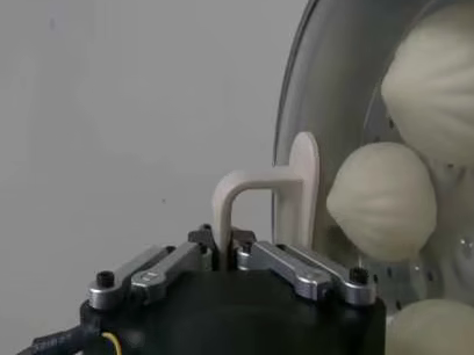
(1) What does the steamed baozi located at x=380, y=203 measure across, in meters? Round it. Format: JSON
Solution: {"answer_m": 0.07}
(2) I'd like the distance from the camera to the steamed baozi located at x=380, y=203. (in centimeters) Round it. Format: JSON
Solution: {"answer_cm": 23}
